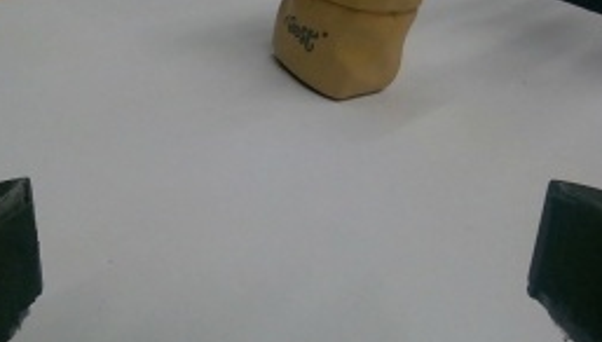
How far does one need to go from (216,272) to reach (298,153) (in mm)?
93

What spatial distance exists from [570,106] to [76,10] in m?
0.36

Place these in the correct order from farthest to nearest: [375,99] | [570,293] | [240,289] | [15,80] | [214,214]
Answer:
1. [375,99]
2. [15,80]
3. [214,214]
4. [240,289]
5. [570,293]

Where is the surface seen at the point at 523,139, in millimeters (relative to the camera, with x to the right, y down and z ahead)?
(138, -20, 338)

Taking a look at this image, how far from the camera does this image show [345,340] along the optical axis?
0.623 feet

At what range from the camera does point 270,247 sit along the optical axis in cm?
21.6

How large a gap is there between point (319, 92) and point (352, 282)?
0.468ft

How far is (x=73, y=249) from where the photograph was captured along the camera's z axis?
0.627 feet

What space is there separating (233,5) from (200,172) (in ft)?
0.70

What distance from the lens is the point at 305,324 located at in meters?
0.19

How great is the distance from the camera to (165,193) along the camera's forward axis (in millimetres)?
226

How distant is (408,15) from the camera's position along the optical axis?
30.1cm

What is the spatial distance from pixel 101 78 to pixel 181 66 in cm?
5.2

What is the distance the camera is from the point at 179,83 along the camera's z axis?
30.1 cm

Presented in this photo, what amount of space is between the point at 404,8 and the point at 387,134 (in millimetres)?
72

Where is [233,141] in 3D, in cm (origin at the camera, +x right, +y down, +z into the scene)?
(-3.7, -1.6, 26.7)

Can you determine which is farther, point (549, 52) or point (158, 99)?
point (549, 52)

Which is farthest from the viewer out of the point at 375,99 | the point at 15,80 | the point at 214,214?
the point at 375,99

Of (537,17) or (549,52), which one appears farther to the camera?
(537,17)

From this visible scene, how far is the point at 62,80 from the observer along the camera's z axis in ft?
0.91

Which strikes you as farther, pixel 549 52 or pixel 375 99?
pixel 549 52

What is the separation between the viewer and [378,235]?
0.24 metres

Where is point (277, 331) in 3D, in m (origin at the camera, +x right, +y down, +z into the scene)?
(-0.009, 0.058, 0.186)
